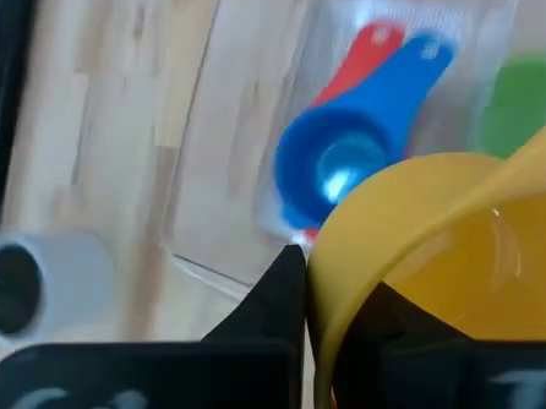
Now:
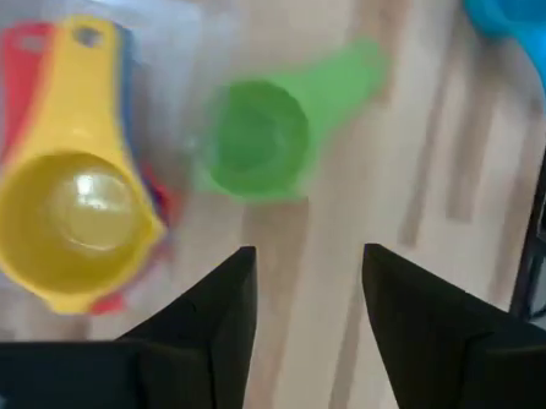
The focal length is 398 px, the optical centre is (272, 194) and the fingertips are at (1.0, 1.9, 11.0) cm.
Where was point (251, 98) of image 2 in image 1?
[539, 78]
